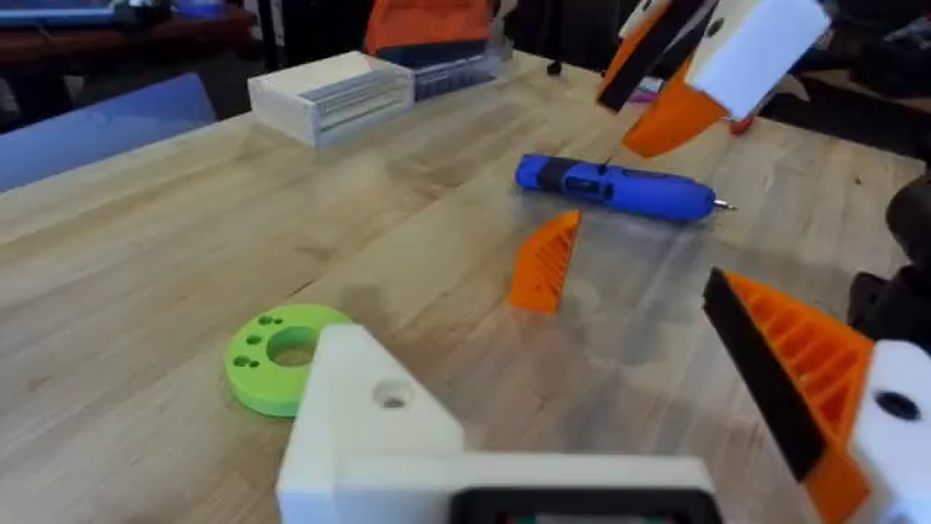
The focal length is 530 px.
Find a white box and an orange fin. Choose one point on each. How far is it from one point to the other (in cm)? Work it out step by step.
White box: at (341, 93), depth ~ 64.5 cm
Orange fin: at (541, 268), depth ~ 40.5 cm
Difference in the image plane ~ 29.7 cm
Depth difference = 64.5 - 40.5 = 24.0 cm
Total distance = sqrt(difference in the image plane**2 + depth difference**2) = sqrt(29.7**2 + 24.0**2) = 38.2 cm
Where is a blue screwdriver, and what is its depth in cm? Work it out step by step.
Position in the image: (661, 195)
Opposite edges: (621, 210), (629, 169)
Size in pixels = sqrt((629 - 621)**2 + (210 - 169)**2) = 42 px
Actual size ~ 4.3 cm
Distance from the camera = focal length * actual size / size in pixels = 530 * 4.3 / 42 = 54.3 cm
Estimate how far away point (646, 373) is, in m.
0.384
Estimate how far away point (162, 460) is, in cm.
30.1
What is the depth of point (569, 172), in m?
0.557
